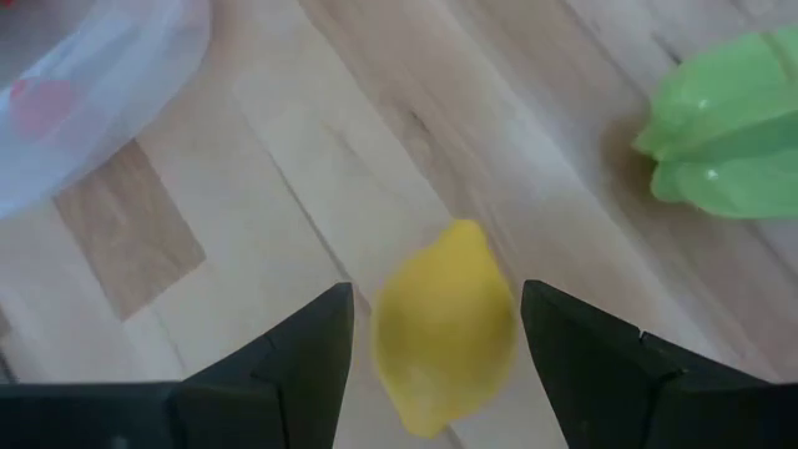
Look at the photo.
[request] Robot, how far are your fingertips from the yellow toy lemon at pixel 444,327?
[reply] 10 mm
